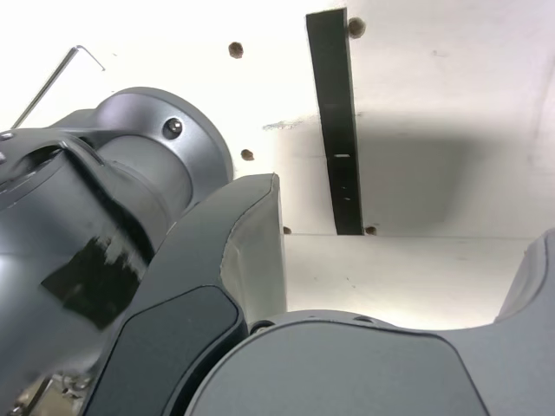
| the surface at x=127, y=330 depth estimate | 67mm |
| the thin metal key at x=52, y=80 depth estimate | 224mm |
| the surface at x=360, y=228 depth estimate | 247mm |
